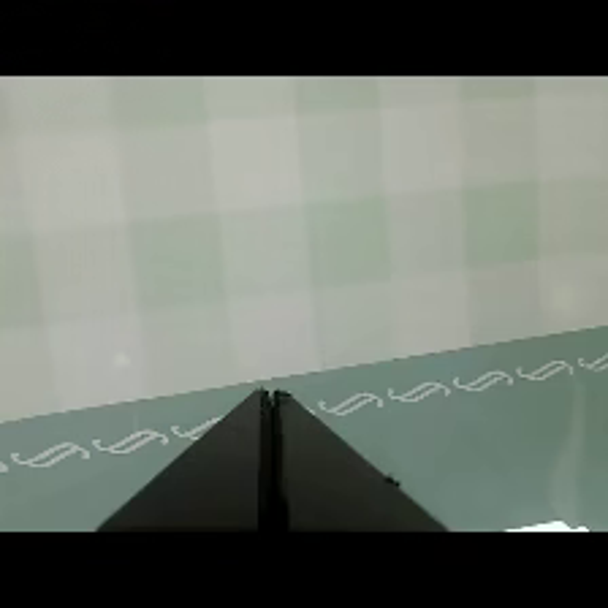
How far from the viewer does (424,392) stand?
325 mm

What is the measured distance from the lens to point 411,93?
30.2 centimetres

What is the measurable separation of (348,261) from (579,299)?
0.13 meters

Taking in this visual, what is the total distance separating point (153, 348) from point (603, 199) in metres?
0.24

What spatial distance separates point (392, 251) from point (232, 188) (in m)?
0.08

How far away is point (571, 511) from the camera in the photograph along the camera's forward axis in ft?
1.16

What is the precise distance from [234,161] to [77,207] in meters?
0.07

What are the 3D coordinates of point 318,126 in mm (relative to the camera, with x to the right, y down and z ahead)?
(16, -85, 295)

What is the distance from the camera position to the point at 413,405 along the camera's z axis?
32.5 centimetres

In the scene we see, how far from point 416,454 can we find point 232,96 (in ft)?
0.64

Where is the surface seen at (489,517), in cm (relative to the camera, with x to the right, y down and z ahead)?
(10.9, 10.7, 34.3)

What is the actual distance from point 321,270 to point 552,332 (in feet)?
0.42

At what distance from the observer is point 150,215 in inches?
11.19

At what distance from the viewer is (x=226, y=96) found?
284 millimetres

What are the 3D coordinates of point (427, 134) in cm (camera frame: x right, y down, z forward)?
(6.8, -8.5, 30.7)

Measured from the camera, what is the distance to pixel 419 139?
1.005 ft

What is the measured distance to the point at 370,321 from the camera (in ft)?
1.03

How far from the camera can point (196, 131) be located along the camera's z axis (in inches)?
11.15
